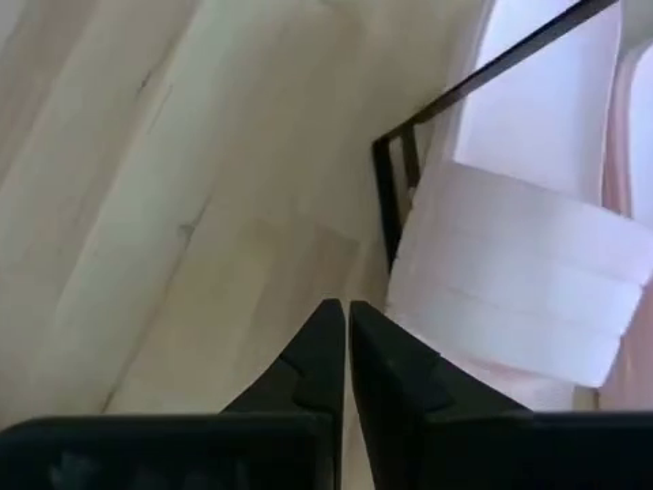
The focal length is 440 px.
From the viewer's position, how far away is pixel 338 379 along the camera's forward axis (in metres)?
0.07

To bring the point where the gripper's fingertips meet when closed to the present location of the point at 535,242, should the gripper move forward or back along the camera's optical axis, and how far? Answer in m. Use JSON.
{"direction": "forward", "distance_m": 0.057}

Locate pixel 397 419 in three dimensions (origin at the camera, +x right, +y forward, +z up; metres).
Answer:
(0.012, 0.072, -0.028)

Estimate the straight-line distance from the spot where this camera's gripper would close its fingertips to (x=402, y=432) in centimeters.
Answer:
4.1

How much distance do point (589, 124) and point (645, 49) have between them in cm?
6.3

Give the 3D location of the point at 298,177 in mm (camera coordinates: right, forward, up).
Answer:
(-16, 246, 37)

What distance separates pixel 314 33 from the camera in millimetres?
253

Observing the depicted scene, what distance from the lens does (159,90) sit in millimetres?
225

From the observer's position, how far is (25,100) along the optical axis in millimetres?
205

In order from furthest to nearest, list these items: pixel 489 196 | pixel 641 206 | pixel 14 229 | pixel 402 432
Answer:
pixel 641 206
pixel 14 229
pixel 489 196
pixel 402 432

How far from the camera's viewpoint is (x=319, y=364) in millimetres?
73

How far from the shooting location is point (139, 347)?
0.709 ft

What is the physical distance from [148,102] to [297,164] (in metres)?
0.08

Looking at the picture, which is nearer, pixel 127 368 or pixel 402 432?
pixel 402 432

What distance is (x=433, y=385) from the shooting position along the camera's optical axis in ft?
0.22

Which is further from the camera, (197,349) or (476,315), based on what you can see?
(197,349)

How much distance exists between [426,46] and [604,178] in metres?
0.13

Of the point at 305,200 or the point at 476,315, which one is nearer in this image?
the point at 476,315

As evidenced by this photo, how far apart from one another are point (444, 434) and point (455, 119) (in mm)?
173

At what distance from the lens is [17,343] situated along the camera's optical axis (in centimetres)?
20.0

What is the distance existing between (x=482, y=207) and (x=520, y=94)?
7.7 centimetres

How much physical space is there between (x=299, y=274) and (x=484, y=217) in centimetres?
10.7

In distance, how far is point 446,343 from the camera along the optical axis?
17.7cm

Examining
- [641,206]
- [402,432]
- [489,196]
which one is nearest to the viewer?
[402,432]

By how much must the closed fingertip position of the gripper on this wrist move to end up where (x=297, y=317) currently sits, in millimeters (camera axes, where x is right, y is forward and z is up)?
(-23, 132, -22)

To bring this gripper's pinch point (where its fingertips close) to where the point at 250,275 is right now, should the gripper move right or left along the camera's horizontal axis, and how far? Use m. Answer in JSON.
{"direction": "left", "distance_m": 0.047}

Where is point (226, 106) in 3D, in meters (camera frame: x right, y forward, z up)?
(-0.054, 0.235, 0.074)
